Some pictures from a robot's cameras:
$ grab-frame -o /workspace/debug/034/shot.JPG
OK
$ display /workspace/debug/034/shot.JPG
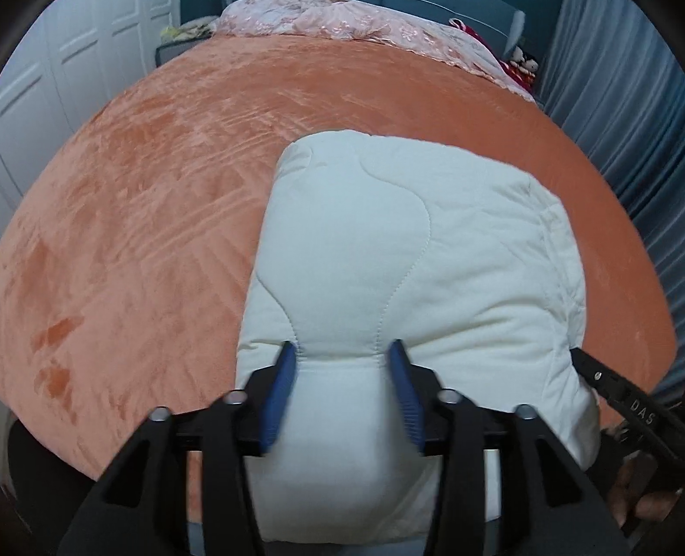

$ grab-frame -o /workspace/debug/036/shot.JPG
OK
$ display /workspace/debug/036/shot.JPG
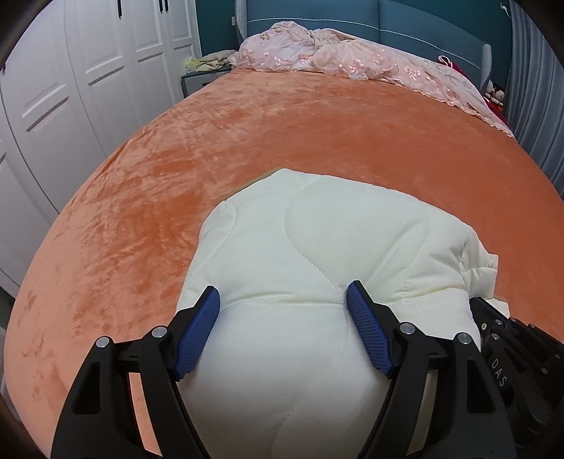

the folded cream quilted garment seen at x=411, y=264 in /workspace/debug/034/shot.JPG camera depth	13 centimetres
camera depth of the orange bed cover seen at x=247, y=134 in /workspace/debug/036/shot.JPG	38 centimetres
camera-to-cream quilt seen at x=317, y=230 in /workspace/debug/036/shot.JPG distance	14 centimetres
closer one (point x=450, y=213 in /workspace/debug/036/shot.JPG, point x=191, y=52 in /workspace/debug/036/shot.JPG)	point x=450, y=213 in /workspace/debug/036/shot.JPG
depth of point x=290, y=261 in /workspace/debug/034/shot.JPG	13 centimetres
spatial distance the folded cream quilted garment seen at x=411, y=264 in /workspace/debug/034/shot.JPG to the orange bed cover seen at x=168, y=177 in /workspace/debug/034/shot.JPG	30 centimetres
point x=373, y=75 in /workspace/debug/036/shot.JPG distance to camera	78 centimetres
